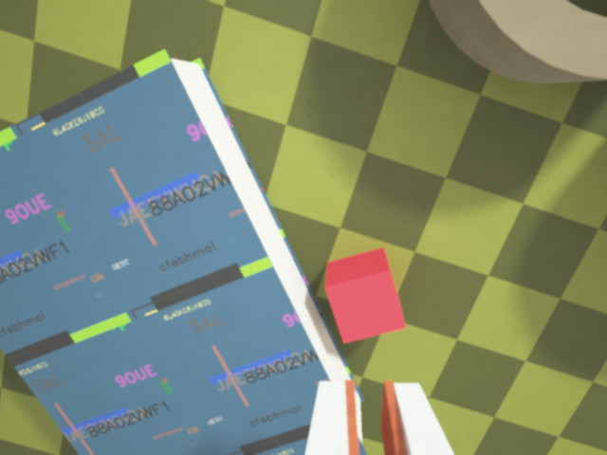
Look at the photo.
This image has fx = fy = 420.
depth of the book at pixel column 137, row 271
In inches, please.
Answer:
It's about 6.5 in away.
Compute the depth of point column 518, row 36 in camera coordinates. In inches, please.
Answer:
The camera is 4.6 in from point column 518, row 36.
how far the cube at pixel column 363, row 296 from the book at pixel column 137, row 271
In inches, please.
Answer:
Straight line: 3.5 in.
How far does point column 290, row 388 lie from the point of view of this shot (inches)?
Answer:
Roughly 6.9 in from the viewpoint.
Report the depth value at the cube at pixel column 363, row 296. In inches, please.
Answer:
6.6 in from the camera.
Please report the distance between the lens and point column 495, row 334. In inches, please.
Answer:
Close to 7.8 in.
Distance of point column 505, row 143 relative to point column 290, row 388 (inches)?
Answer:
They're about 5.3 in apart.
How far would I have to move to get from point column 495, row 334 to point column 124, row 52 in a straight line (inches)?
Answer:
They're about 8.1 in apart.
